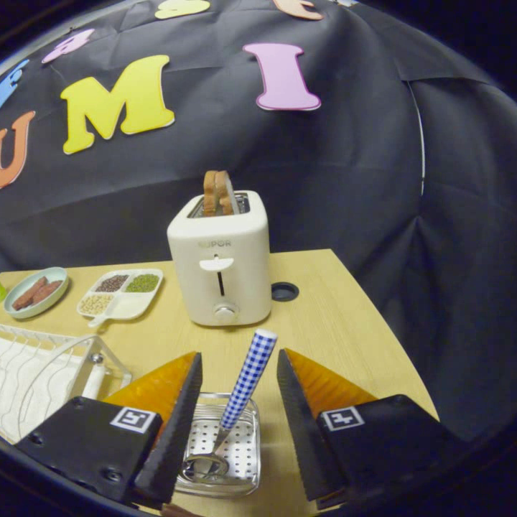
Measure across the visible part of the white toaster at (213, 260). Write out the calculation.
Physical span ≈ 11.0 cm
Opposite edges: (174, 264), (269, 255)
Apparent span = √((269 − 174)² + (264 − 255)²) = 95 px
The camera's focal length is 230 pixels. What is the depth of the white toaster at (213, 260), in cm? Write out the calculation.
Depth = focal length × physical span ÷ apparent span = 230 × 11.0 ÷ 95 = 26.6 cm
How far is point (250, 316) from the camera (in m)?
0.294
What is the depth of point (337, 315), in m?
0.316
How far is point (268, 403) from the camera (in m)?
0.194
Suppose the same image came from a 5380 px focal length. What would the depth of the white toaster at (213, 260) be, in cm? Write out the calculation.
Depth = focal length × physical span ÷ apparent span = 5380 × 11.0 ÷ 95 = 622.9 cm
